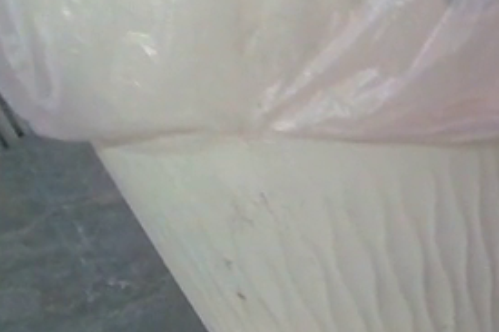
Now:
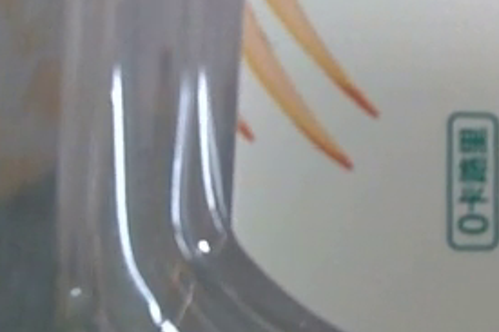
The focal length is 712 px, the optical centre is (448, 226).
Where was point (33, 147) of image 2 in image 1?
out of view
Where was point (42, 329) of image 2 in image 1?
out of view
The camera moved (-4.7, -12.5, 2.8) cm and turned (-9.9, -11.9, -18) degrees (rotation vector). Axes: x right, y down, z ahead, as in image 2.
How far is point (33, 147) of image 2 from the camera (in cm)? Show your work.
In image 1: out of view, so can't triangulate
Depth ≈ 68.7 cm
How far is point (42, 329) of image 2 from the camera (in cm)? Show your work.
In image 1: out of view, so can't triangulate
Depth ≈ 51.6 cm
